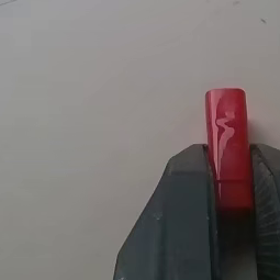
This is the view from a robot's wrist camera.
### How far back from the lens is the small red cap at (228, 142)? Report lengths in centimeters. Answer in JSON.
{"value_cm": 10}

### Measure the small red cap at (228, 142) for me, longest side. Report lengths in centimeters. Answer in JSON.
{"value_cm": 3}

